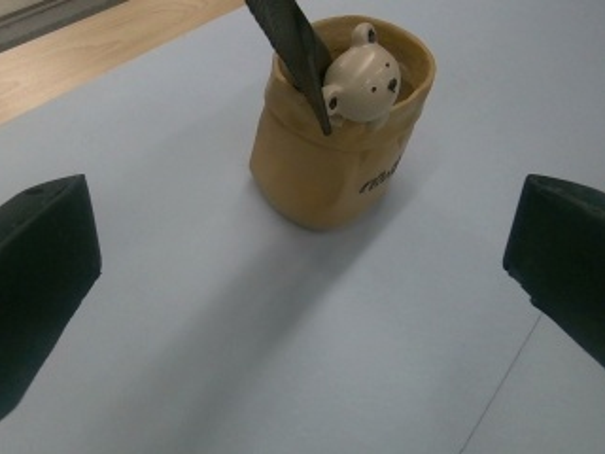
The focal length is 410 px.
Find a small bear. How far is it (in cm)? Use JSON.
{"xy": [362, 84], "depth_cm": 14.1}
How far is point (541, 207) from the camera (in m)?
0.076
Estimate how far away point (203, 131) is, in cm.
25.9
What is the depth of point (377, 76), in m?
0.141
